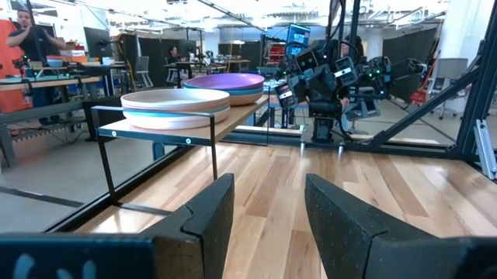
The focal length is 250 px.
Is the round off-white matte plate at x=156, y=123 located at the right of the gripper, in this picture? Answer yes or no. no
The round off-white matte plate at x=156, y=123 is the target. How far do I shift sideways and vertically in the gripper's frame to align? Go 14.9 centimeters to the left and 4.5 centimeters down.
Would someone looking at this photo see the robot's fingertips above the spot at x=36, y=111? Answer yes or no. No.
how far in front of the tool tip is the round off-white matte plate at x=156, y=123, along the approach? The round off-white matte plate at x=156, y=123: 25.8 centimeters.
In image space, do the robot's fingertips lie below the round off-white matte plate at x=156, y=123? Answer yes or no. Yes.
